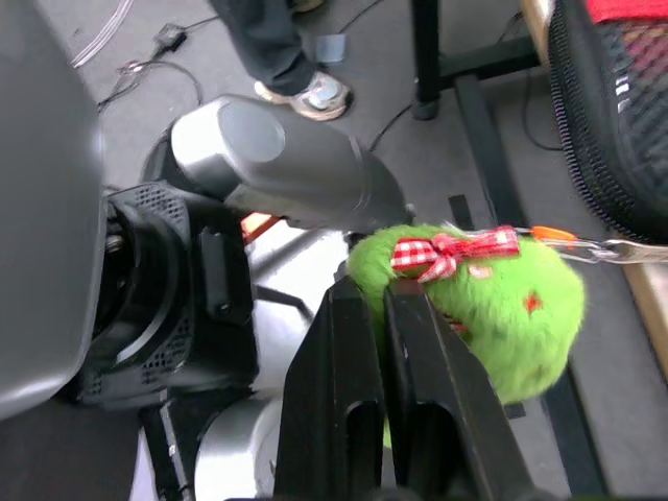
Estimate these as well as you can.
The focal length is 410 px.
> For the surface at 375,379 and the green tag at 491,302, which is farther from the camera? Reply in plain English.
The green tag at 491,302, by depth.
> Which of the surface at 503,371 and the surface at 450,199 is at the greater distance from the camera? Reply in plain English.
My answer is the surface at 450,199.
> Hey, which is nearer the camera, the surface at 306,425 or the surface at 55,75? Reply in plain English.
The surface at 306,425 is closer to the camera.
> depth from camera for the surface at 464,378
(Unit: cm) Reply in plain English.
It's roughly 7 centimeters from the lens.
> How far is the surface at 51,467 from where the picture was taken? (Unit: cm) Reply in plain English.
That's 16 centimeters.
